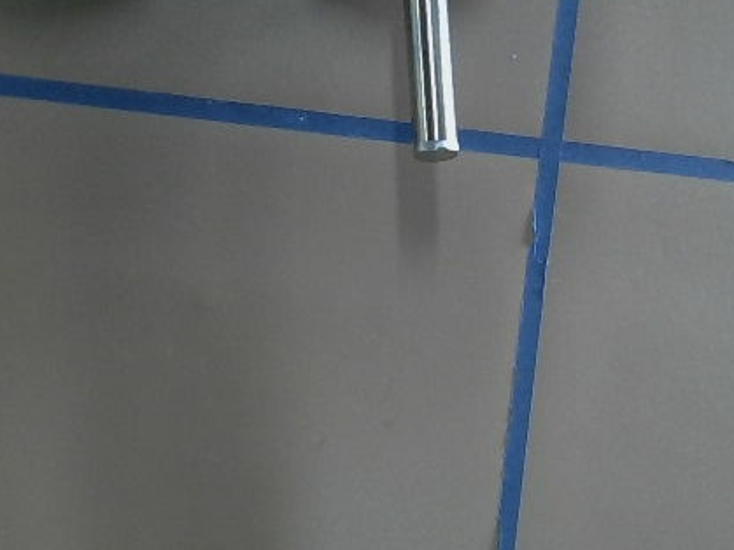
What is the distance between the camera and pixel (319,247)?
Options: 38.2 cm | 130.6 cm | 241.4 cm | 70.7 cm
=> 38.2 cm
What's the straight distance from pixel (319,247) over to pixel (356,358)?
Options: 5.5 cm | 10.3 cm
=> 5.5 cm
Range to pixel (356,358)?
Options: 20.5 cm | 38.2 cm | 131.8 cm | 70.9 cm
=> 38.2 cm
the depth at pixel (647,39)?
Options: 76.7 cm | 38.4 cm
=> 38.4 cm
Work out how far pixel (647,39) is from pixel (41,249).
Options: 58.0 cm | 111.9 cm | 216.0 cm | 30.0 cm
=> 30.0 cm
